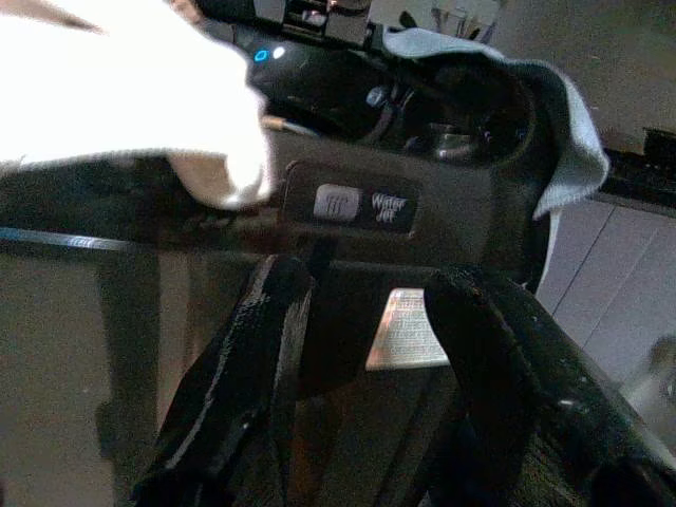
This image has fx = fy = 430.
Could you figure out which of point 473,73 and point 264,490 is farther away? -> point 473,73
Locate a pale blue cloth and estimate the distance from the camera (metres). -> 570,127, 0.25 m
